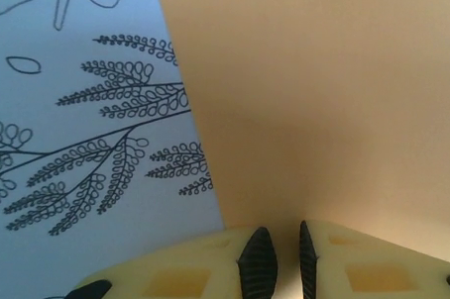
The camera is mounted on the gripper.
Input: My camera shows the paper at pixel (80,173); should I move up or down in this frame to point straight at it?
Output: up
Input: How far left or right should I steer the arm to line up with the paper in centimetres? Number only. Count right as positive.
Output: -3.9
